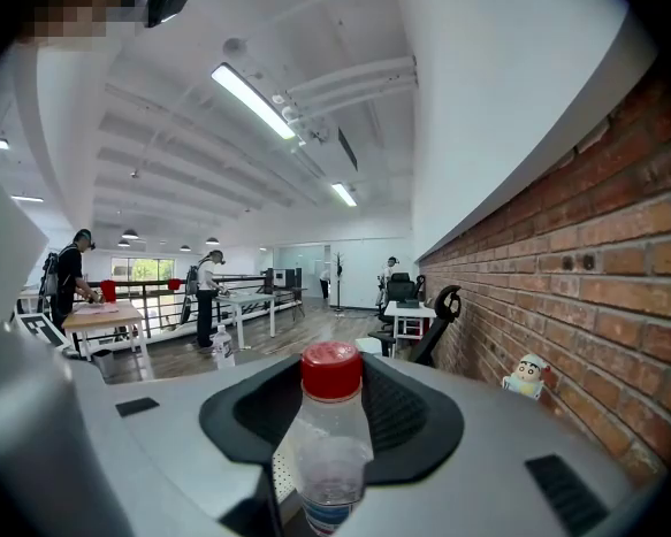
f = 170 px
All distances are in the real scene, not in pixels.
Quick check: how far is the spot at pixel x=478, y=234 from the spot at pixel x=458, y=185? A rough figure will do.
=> I'd say 30cm.
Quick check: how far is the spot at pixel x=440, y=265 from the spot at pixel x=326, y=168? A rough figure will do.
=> I'd say 218cm.
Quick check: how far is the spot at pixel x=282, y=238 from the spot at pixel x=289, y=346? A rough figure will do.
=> I'd say 436cm.
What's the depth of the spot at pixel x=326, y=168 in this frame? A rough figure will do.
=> About 255cm.
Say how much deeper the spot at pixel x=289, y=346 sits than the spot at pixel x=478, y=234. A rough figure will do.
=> About 180cm.
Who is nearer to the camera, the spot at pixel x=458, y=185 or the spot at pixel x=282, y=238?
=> Should be the spot at pixel x=458, y=185.
